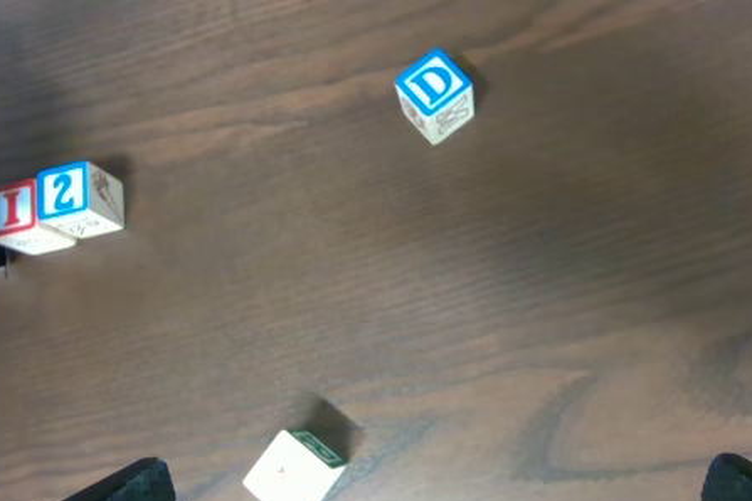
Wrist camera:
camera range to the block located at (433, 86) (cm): 27.6
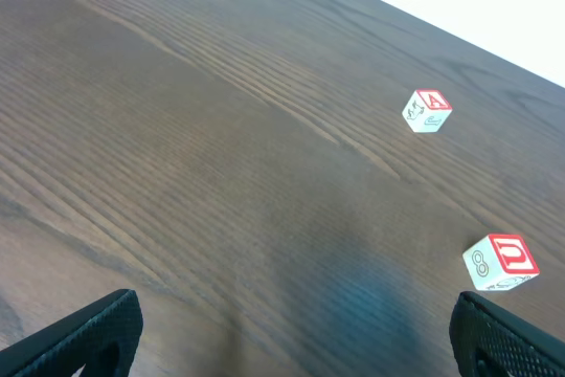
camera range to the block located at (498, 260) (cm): 23.1
